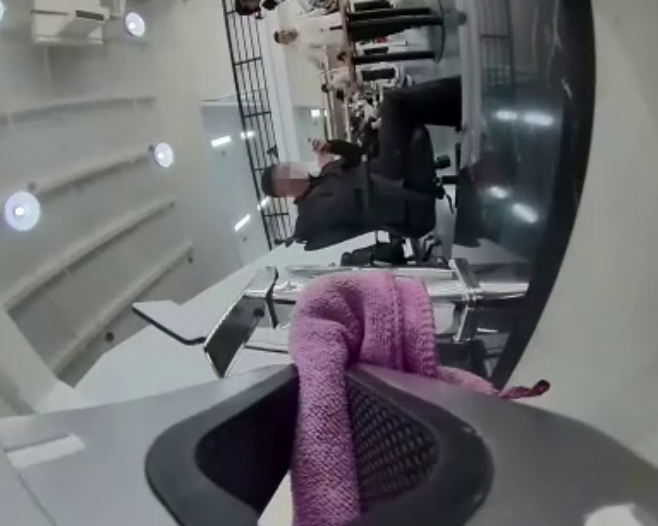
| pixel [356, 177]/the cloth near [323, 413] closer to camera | cloth near [323, 413] |
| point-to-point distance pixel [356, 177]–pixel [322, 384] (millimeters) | 1255 |
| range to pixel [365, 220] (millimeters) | 1245 |
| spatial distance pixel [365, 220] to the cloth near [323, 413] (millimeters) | 1192 |
